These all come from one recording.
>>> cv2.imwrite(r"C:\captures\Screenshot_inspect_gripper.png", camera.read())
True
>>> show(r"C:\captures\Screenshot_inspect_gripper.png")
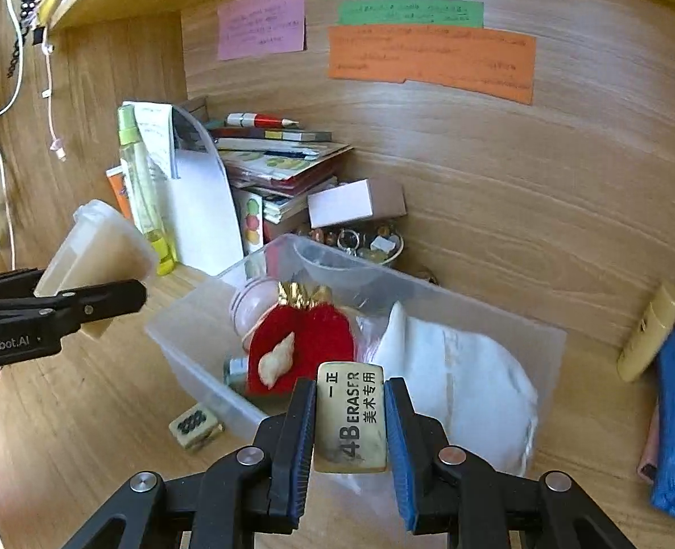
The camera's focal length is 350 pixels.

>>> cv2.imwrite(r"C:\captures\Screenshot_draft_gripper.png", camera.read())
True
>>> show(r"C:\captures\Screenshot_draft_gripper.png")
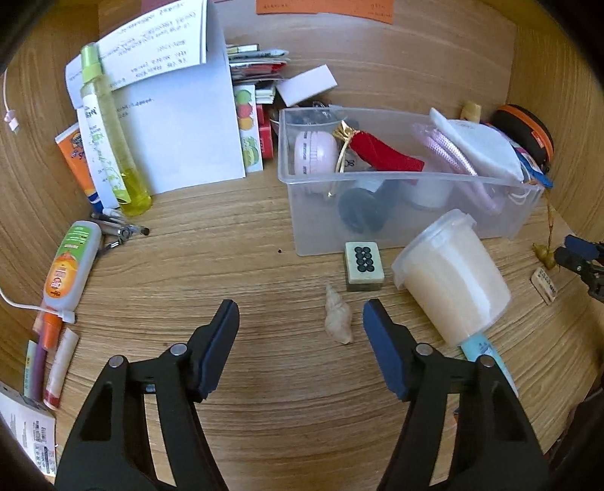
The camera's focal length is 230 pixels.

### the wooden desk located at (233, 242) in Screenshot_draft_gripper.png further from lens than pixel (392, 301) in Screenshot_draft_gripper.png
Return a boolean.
True

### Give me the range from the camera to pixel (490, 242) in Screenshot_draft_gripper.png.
The depth is 18.8 cm.

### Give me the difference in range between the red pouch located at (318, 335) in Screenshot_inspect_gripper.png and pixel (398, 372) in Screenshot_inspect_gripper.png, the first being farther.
Close to 6.6 cm.

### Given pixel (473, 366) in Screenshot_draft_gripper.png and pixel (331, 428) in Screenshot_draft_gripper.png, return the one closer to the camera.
Should be pixel (473, 366) in Screenshot_draft_gripper.png.

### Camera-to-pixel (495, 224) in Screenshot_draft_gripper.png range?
Pixel (495, 224) in Screenshot_draft_gripper.png sits about 17.3 cm away.

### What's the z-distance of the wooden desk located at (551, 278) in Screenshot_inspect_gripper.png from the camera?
The camera is 30.6 cm from the wooden desk located at (551, 278) in Screenshot_inspect_gripper.png.

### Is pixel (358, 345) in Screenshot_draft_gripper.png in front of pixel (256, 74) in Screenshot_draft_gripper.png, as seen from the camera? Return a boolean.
True

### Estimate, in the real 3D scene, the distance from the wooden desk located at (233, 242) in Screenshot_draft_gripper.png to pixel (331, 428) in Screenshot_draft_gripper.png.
I'd say 16.1 cm.

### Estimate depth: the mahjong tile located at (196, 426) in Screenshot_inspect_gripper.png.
The depth is 22.4 cm.

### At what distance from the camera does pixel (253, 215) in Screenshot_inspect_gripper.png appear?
34.3 cm or so.

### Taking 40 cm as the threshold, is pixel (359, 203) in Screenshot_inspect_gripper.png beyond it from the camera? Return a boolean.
False

